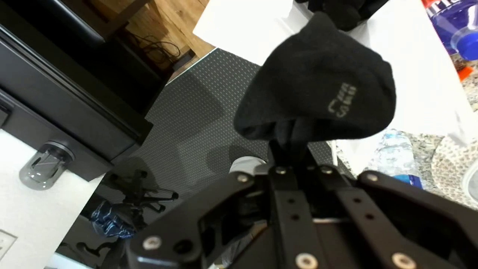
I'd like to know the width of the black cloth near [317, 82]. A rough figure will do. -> 6 cm
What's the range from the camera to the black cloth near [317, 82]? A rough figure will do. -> 13 cm
